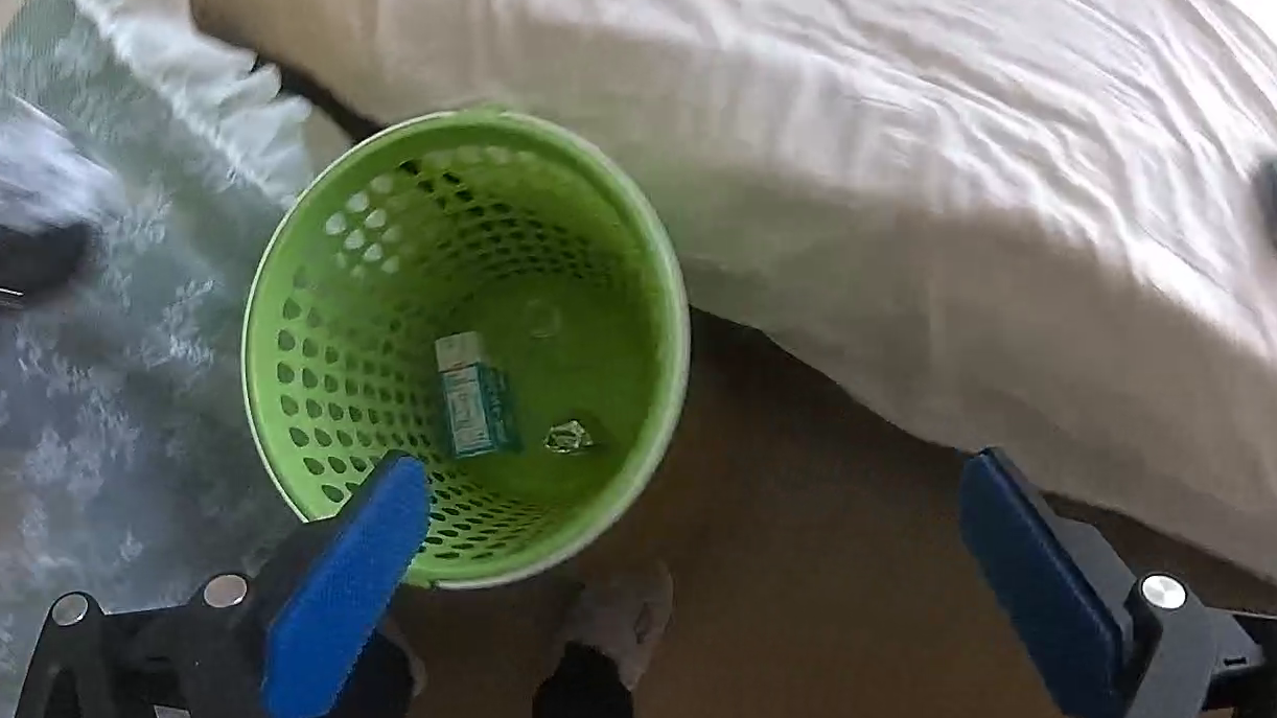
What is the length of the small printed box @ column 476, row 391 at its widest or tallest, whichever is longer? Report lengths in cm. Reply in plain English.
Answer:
The longest measurement of the small printed box @ column 476, row 391 is around 10.4 cm.
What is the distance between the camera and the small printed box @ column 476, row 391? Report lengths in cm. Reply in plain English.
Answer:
From the lens, the small printed box @ column 476, row 391 is about 51.4 cm away.
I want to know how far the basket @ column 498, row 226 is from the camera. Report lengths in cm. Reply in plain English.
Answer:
The basket @ column 498, row 226 appears at a camera distance of 47.6 cm.
